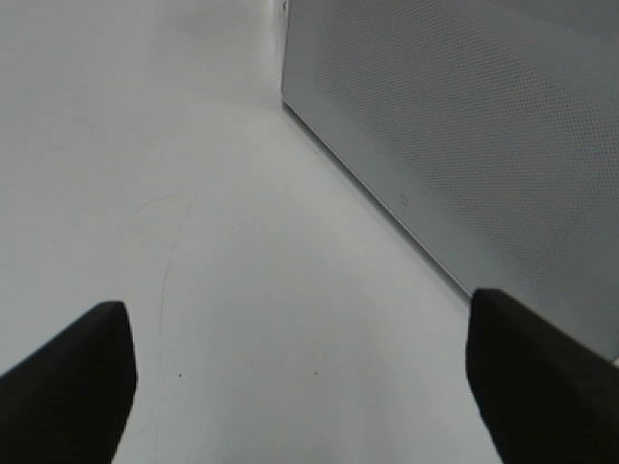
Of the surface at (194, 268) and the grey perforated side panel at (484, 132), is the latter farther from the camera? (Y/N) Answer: N
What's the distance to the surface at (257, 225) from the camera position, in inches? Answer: 17.6 inches
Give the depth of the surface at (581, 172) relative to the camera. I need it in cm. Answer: 28.4 centimetres
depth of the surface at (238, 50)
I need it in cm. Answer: 58.5 centimetres
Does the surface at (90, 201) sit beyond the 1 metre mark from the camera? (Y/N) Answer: N
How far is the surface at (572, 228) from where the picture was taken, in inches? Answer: 11.9 inches
